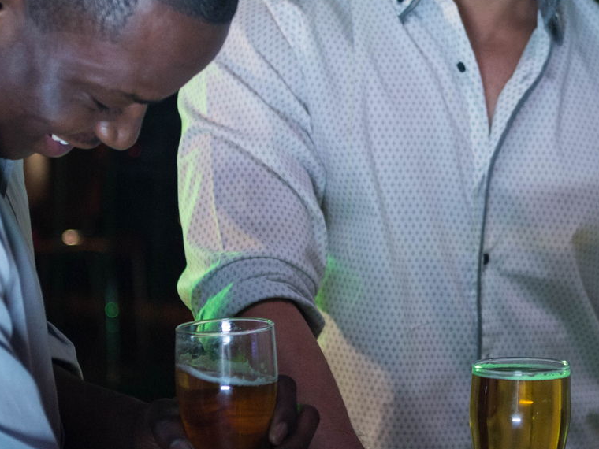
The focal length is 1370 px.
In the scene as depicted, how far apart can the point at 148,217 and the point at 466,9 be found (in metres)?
7.35

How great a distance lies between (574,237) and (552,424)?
883 mm

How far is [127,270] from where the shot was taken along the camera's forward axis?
31.0 feet

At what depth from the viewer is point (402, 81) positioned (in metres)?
2.06

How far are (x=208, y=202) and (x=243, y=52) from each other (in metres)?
0.26

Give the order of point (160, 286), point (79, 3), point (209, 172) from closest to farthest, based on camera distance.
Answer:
point (79, 3)
point (209, 172)
point (160, 286)

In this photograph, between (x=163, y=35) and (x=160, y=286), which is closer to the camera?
(x=163, y=35)

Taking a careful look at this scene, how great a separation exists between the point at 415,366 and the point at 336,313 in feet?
0.46

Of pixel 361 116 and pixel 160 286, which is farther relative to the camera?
pixel 160 286

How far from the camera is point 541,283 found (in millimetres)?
2024

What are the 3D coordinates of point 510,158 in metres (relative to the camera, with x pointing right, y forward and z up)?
(0.32, 2.05, 0.10)

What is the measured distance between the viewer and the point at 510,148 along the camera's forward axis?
2053 mm

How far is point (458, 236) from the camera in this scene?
6.62 ft

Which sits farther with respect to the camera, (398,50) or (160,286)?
(160,286)

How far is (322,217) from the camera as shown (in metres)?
1.97

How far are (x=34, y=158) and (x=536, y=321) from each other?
5.96m

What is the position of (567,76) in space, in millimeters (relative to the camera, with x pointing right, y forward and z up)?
(416, 2103, 230)

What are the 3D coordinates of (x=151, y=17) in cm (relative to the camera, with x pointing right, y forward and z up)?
(-13, 127, 19)

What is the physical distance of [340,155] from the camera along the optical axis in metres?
2.02

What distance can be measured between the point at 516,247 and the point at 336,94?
35cm

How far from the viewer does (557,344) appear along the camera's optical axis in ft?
6.72

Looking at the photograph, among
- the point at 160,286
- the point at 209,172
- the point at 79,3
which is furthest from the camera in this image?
the point at 160,286

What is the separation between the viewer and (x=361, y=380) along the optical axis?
2045 millimetres
